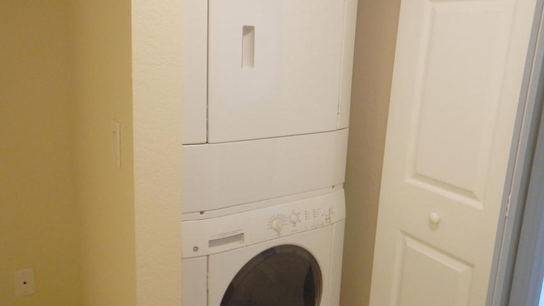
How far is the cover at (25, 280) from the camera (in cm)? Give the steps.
Endpoints: (24, 268), (24, 295)
Real span ~ 11.1 cm
Apparent span = 295 - 268 = 27 px
Focal length ~ 450 px
Distance = focal length * real span / apparent span = 450 * 11.1 / 27 = 185.0 cm
